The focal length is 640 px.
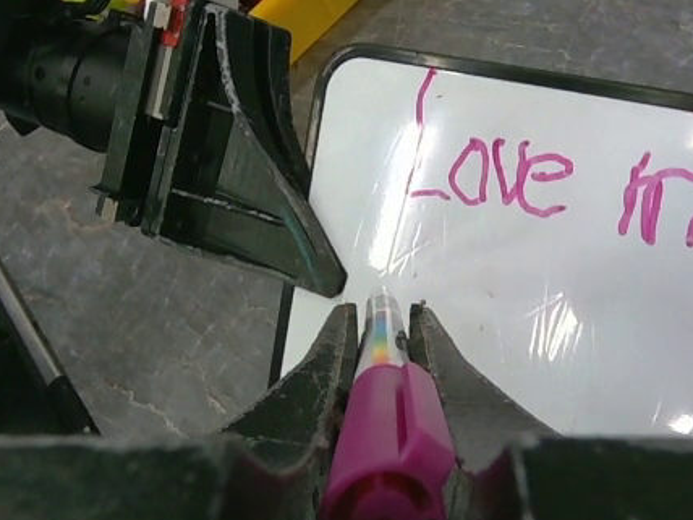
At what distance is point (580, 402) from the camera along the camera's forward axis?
0.22 m

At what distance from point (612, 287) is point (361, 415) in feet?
0.51

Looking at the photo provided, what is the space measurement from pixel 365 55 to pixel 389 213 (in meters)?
0.06

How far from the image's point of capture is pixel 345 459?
0.07 meters

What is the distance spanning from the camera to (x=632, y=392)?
210mm

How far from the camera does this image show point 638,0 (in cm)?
40.8

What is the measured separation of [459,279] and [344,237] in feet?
0.17

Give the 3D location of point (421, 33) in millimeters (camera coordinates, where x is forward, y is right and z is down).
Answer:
(465, 56, -169)

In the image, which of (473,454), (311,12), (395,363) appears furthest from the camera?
(311,12)

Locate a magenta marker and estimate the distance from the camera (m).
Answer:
[384, 441], 0.076 m

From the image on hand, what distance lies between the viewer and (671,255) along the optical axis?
0.654 ft

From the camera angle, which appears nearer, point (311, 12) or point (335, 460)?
point (335, 460)

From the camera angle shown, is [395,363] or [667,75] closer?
[395,363]

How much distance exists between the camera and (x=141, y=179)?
27.2 centimetres

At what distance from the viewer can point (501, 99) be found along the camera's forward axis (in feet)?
0.73

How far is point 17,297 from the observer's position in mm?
473

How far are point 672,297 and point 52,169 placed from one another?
1.608 ft

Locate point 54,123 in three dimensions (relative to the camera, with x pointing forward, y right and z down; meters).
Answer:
(0.295, -0.132, -0.062)
